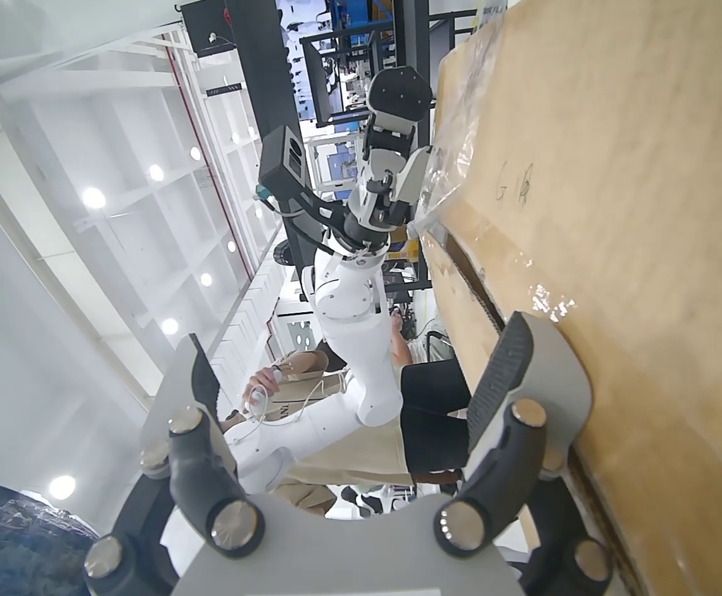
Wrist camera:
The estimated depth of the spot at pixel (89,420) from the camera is 319.4 cm.
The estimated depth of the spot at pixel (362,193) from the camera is 30.8 cm.
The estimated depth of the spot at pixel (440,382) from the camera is 84.6 cm.
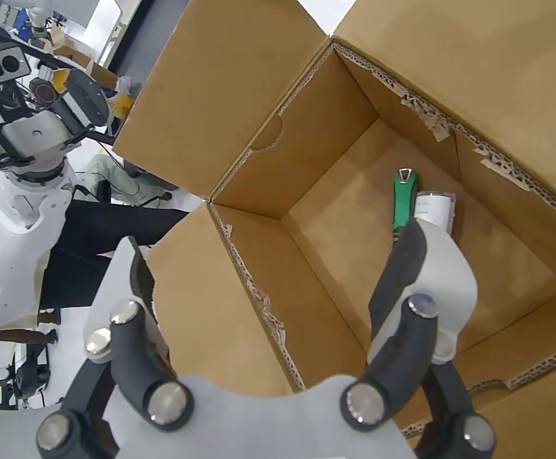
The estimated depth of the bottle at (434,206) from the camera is 28.3 cm.
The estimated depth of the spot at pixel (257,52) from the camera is 24.9 cm.
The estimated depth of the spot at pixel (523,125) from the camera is 14.8 cm.
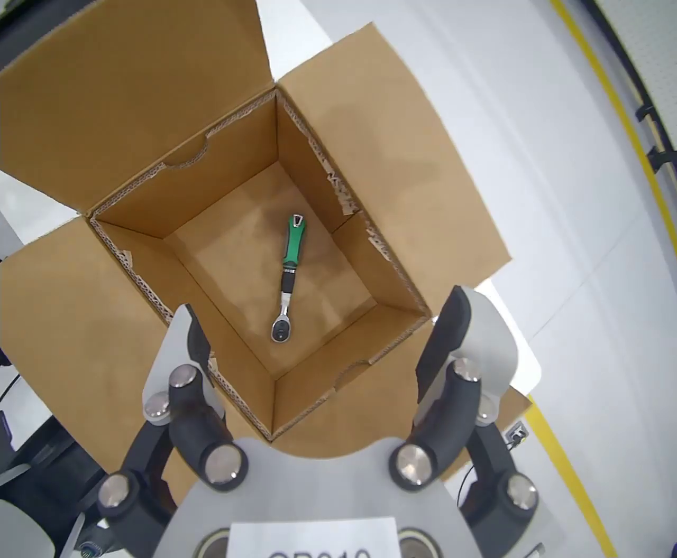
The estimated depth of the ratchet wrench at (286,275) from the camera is 40.1 cm.
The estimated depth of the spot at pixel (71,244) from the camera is 22.7 cm.
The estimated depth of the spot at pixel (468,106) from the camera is 119.9 cm.
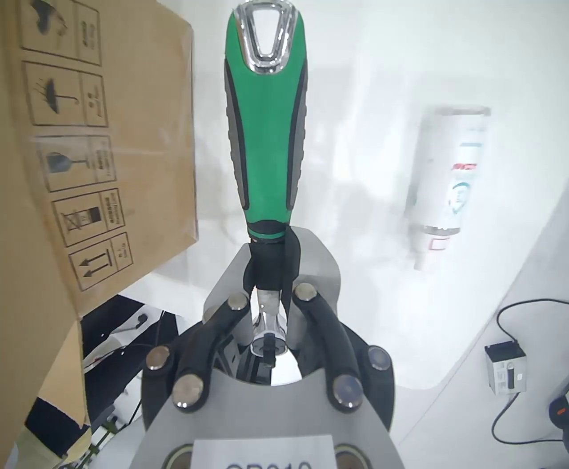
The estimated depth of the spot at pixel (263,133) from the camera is 7.2 cm.
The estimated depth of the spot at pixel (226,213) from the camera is 27.3 cm.
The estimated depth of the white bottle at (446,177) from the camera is 16.6 cm.
